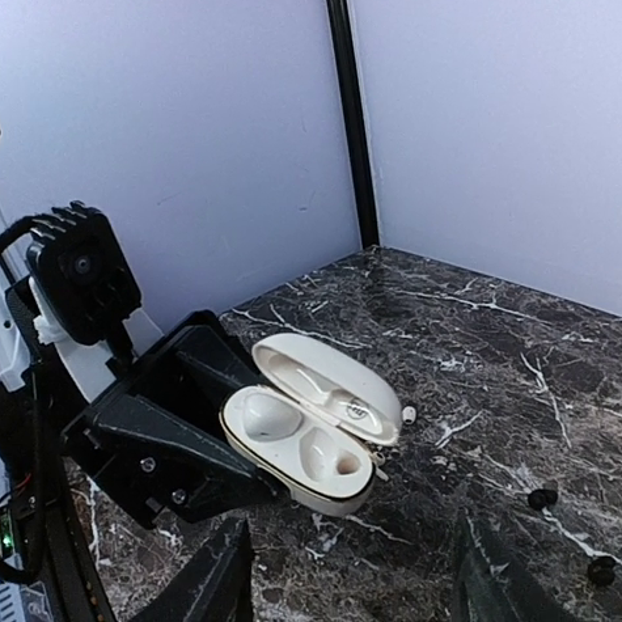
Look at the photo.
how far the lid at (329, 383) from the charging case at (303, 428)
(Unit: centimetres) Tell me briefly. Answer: Best guess: 1.7 cm.
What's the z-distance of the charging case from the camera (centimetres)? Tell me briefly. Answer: 13.5 cm from the camera.
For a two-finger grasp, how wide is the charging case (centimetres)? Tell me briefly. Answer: It measures about 4.5 cm.
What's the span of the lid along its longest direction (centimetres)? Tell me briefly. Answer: Best guess, 5.0 cm.
